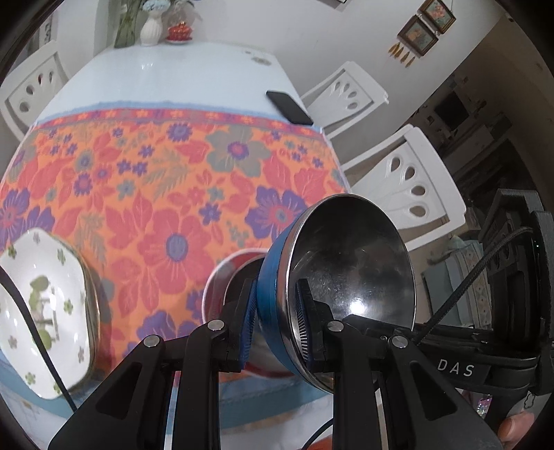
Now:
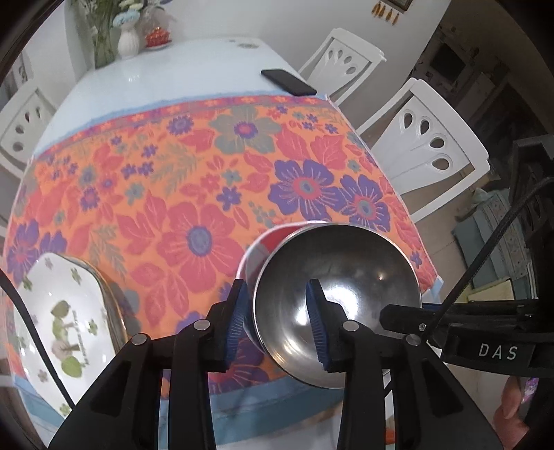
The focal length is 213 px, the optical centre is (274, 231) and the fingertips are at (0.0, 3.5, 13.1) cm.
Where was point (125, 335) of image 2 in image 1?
[98, 321]
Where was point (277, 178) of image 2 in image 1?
[256, 203]
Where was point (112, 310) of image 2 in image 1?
[90, 295]
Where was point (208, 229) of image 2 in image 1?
[186, 238]
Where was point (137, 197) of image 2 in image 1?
[127, 194]
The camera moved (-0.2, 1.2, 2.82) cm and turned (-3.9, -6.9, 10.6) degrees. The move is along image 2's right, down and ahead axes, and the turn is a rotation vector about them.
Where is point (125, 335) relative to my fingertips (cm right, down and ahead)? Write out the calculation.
In image 1: (98, 321)
Lens distortion: too large to triangulate
Depth by eye ≈ 14.7 cm
Right of the camera ≈ -14.2 cm
Down from the camera ≈ 9.9 cm
Offset = (right, down, depth) - fingertips = (-14.2, 9.9, 14.7) - (0.0, 3.5, 13.1) = (-14.2, 6.4, 1.6) cm
If I closed now, would that point be between the fingertips? no
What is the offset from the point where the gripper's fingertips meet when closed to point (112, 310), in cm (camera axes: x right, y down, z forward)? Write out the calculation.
In image 1: (90, 295)
Lens distortion: too large to triangulate
Depth by eye ≈ 14.4 cm
Right of the camera ≈ -15.1 cm
Down from the camera ≈ 7.3 cm
Offset = (right, down, depth) - fingertips = (-15.1, 7.3, 14.4) - (0.0, 3.5, 13.1) = (-15.1, 3.8, 1.3) cm
If I closed now, would that point be between the fingertips? no
